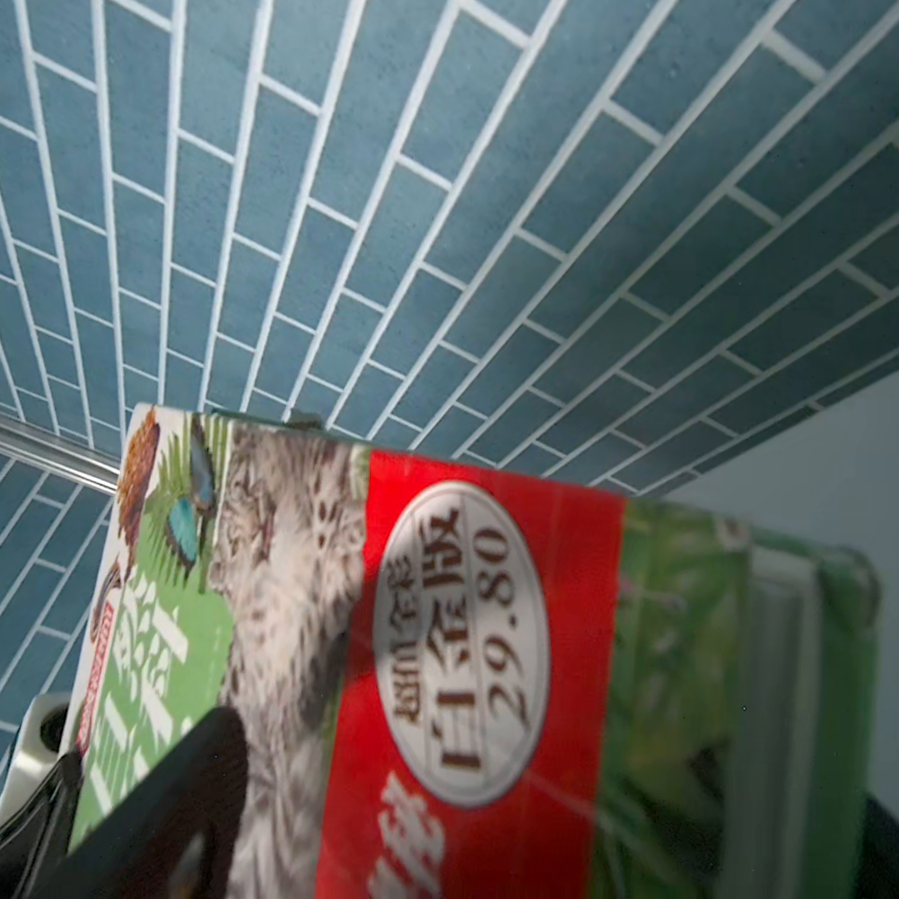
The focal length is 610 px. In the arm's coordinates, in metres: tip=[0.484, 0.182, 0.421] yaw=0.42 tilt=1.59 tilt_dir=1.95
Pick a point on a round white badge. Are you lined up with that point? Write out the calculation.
Round white badge: pixel (462, 624)
Spot straight below the gripper: (473, 734)
Error right in the picture ≈ 0.021 m
Error up in the picture ≈ -0.005 m (measured parallel to the ground, though from here the point appears above the landing spot)
Picture right, in the arm's axes = (cos(yaw), sin(yaw)) = (cos(0.42), sin(0.42)) = (0.913, 0.408)
Picture up, in the arm's axes = (-sin(yaw), cos(yaw)) = (-0.408, 0.913)
Move = error right × picture right + error up × picture up = 0.021 × (0.913, 0.408) + (-0.005) × (-0.408, 0.913) = (0.021, 0.004) m
Goal = tip + move = (0.484, 0.182) + (0.021, 0.004) = (0.505, 0.186) m
Distance to move = √(0.021² + 0.004²) = 0.021 m
Lined up (within 0.02 m)? 0.021 ≥ 0.02, so no
